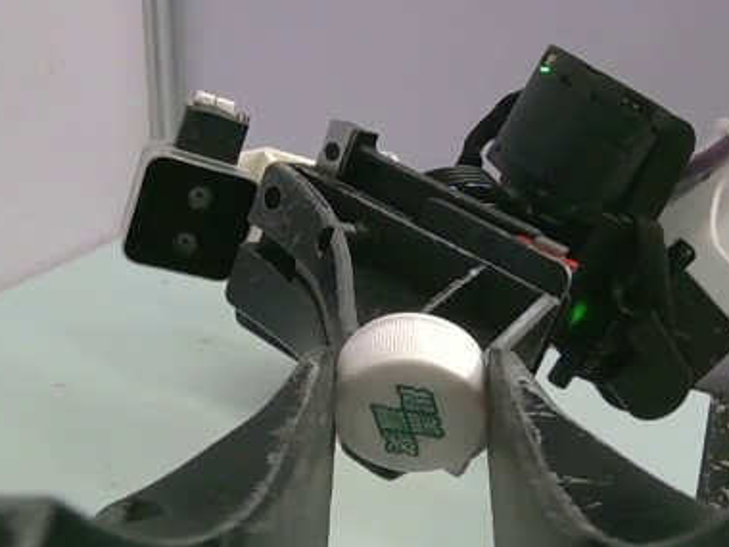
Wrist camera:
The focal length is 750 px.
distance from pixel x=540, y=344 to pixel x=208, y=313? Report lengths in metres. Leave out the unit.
0.616
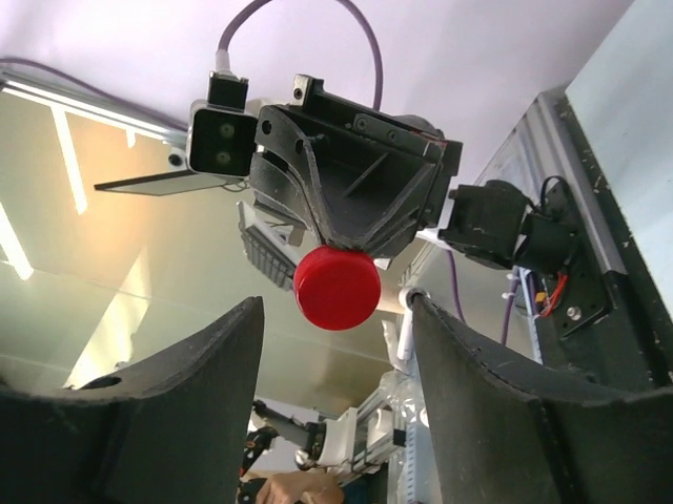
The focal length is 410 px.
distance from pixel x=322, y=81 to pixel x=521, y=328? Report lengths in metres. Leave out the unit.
0.432
